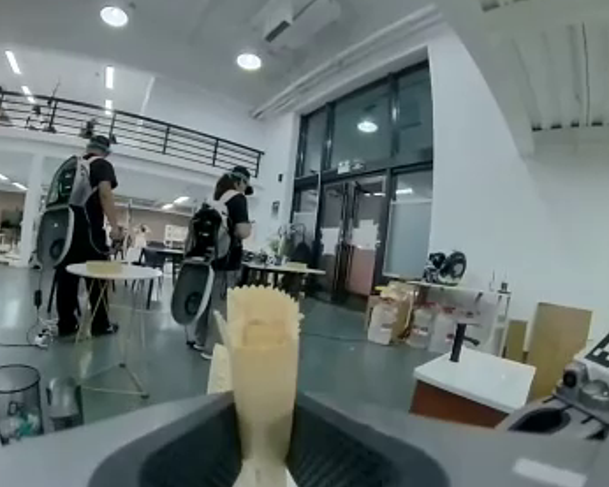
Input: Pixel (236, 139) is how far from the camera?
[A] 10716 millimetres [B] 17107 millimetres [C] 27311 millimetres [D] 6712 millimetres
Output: [D]
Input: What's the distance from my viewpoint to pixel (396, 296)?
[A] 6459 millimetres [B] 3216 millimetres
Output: [B]
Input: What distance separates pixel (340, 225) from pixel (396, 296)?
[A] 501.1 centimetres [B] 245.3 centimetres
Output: [B]
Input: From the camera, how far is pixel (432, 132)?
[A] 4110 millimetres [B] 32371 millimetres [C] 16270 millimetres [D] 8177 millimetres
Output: [A]
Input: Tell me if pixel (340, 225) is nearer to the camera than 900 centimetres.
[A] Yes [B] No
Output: [A]
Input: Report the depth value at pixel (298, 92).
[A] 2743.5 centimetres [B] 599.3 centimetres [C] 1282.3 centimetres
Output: [B]
